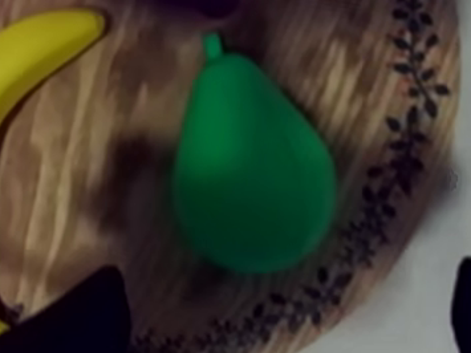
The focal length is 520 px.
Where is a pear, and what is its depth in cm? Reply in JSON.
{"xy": [250, 166], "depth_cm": 17.1}
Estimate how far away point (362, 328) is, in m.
0.241
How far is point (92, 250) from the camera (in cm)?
21.1
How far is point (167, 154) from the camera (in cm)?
21.5
